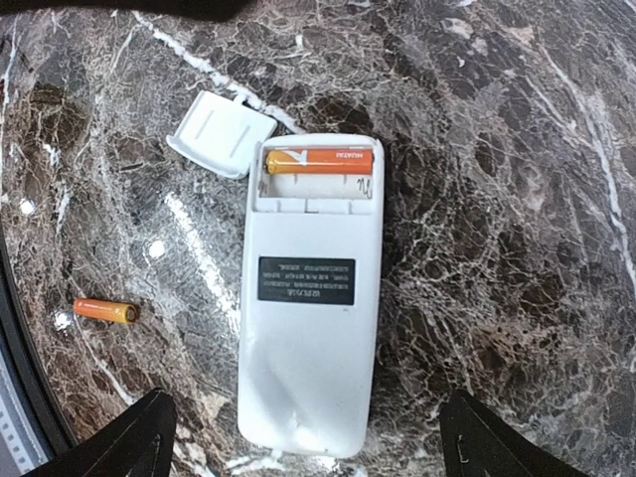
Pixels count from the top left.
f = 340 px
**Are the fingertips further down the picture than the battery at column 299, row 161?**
yep

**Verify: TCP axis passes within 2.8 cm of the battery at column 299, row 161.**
nope

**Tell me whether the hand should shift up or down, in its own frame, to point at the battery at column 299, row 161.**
up

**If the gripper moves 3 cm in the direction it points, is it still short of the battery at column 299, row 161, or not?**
yep

